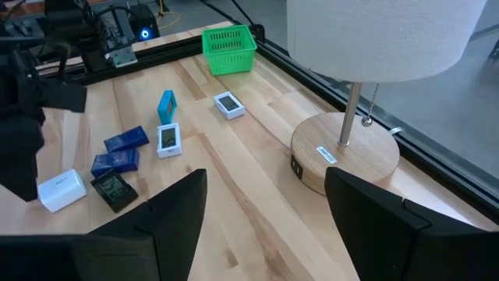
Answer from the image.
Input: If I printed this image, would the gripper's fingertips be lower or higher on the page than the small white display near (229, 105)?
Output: The gripper's fingertips are lower in the image.
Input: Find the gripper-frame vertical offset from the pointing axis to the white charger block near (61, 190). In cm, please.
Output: Go 12.0 cm down.
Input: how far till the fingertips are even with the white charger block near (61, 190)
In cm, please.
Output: The white charger block near (61, 190): 18.2 cm.
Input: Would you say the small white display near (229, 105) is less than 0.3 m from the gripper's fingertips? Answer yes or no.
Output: no
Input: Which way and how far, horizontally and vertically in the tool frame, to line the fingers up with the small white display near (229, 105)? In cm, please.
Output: Go 4.4 cm left and 4.9 cm down.
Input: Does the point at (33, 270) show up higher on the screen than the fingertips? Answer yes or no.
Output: No.
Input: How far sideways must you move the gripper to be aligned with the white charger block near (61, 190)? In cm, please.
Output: Just about 25.1 cm left.
